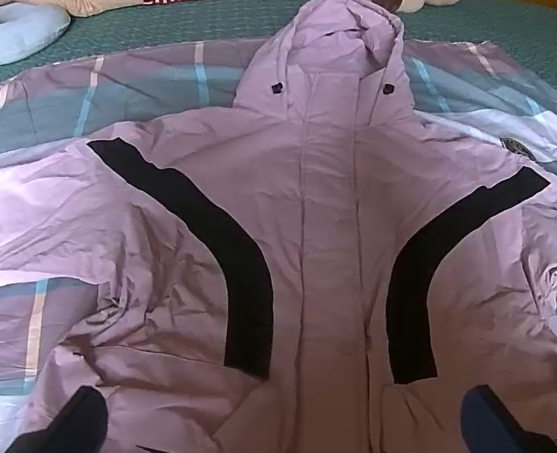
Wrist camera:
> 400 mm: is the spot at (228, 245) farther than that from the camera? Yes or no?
yes
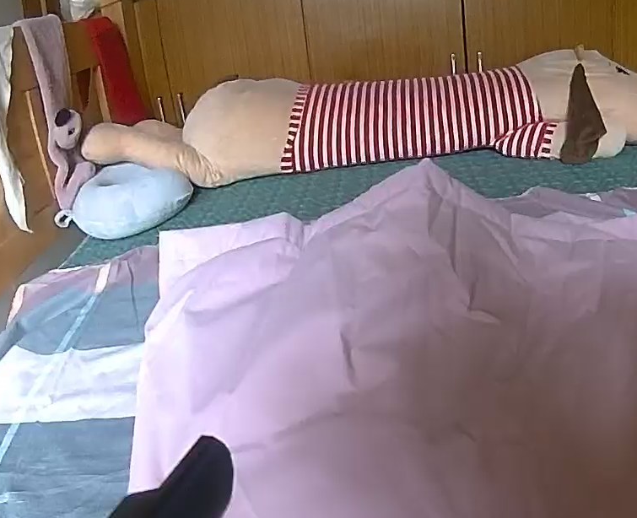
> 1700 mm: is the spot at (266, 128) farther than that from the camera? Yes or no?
no
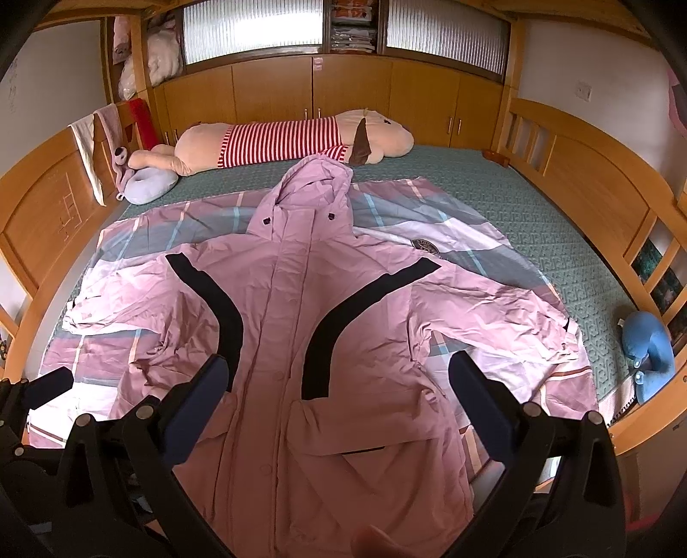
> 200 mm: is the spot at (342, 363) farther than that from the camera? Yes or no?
yes
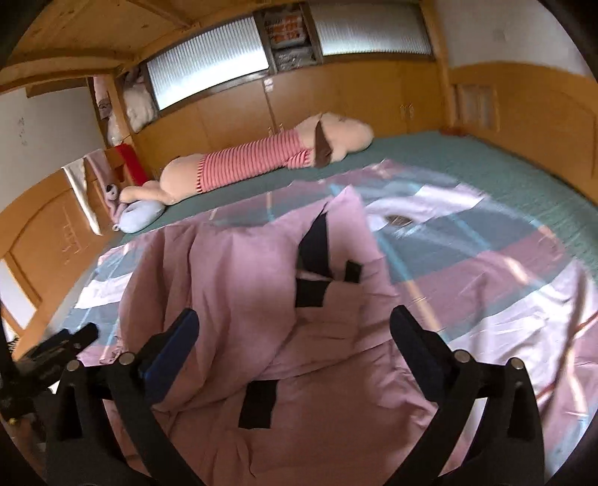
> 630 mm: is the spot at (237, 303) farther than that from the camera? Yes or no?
no
